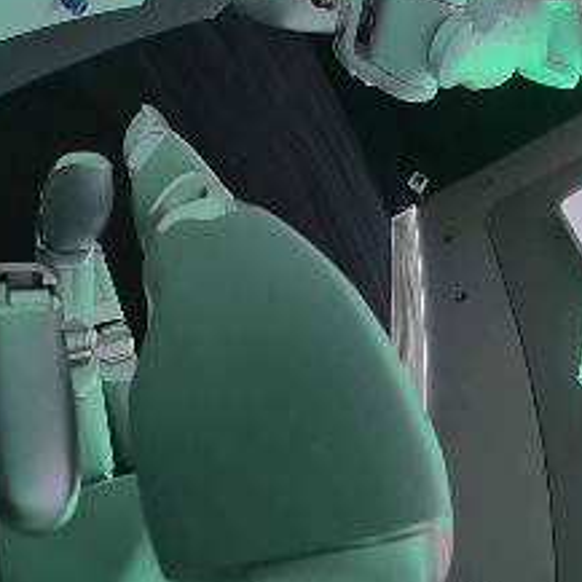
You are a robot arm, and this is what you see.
the point at x=400, y=148 z-depth ... 9.1 feet
nearer the camera, the point at x=457, y=248 or the point at x=433, y=122 ... the point at x=457, y=248
less depth (the point at x=213, y=60 vs the point at x=382, y=148) ... the point at x=213, y=60
